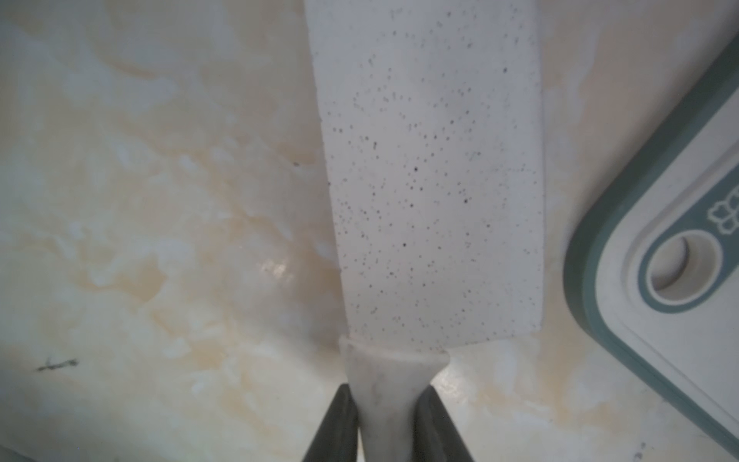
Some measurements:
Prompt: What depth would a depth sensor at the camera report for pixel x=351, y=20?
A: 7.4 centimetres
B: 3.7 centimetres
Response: A

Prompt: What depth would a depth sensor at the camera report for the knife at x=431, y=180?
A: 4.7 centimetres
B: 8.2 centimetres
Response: B

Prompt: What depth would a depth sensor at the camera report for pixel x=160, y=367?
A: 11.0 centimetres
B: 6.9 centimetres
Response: A

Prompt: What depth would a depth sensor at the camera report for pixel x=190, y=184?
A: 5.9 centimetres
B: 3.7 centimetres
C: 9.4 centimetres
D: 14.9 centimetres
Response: C

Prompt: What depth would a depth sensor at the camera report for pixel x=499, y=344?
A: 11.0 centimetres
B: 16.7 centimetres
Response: A

